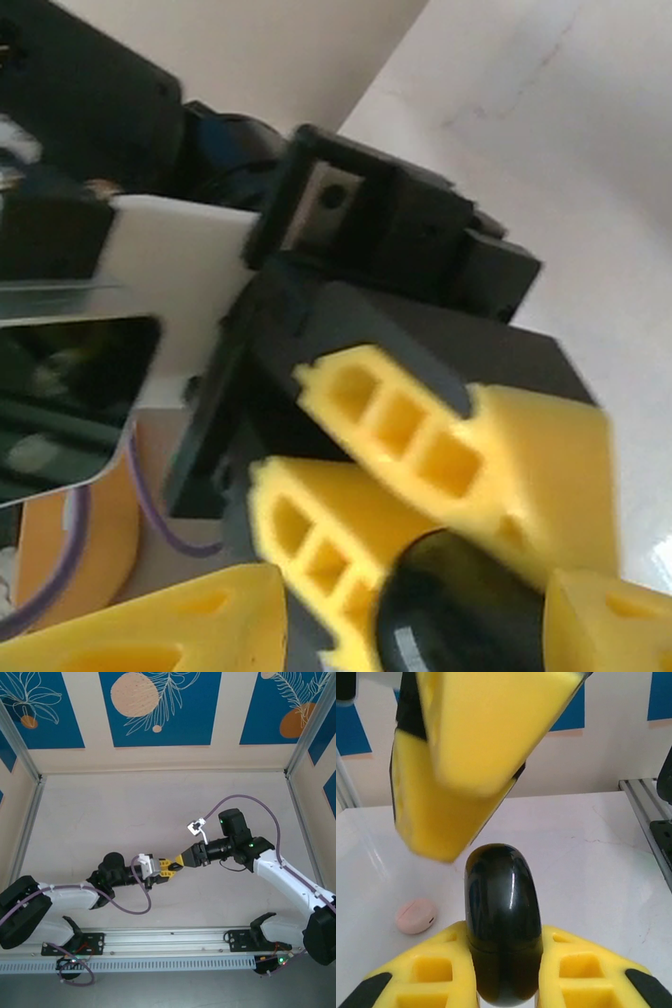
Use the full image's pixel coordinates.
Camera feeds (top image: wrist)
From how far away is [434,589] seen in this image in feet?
0.33

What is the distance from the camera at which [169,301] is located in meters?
0.17

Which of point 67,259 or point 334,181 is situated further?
point 334,181

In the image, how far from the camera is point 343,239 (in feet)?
0.55

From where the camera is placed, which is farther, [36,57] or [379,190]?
[36,57]

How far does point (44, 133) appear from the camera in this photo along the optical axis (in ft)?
0.68

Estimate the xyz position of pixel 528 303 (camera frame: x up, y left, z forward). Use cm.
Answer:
(1.8, -10.6, 39.8)

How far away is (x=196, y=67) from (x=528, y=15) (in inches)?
12.77

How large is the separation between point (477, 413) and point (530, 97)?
15.23 inches

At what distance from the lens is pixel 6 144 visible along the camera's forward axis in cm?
14.3

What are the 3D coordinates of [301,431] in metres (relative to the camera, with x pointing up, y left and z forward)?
(-0.021, 0.007, 0.165)

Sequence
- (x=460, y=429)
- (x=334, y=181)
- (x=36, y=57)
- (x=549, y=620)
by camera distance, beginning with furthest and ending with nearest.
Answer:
1. (x=36, y=57)
2. (x=334, y=181)
3. (x=460, y=429)
4. (x=549, y=620)

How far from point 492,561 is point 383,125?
0.54m

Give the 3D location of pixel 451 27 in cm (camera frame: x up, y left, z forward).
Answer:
(24.1, -9.0, 57.0)

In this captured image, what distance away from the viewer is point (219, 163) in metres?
0.23

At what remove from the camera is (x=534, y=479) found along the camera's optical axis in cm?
11.7

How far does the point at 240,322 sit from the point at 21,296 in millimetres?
49

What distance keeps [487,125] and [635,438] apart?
0.25 meters

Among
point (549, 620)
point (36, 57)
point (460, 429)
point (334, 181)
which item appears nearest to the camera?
point (549, 620)

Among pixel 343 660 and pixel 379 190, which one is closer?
pixel 343 660

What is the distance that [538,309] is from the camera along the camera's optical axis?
15.42 inches

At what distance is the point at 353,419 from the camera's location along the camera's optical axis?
0.455 feet

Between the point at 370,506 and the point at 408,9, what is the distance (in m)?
0.64
